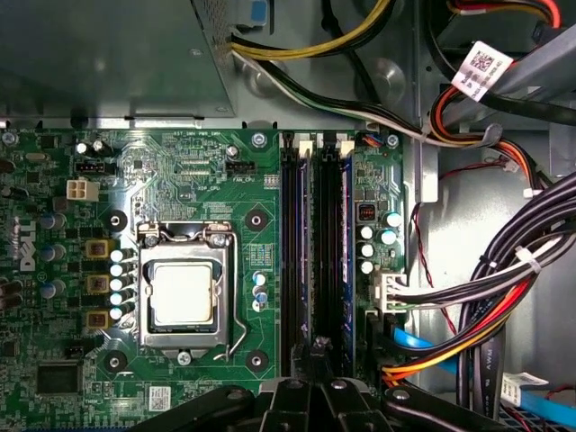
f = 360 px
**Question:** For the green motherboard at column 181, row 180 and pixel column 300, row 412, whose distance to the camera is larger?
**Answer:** The green motherboard at column 181, row 180.

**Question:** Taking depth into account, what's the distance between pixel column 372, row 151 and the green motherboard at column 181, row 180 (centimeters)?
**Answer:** 10.6 centimetres.

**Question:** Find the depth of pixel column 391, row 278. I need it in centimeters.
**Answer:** 17.2 centimetres.

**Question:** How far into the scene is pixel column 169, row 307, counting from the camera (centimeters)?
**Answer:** 18.6 centimetres.

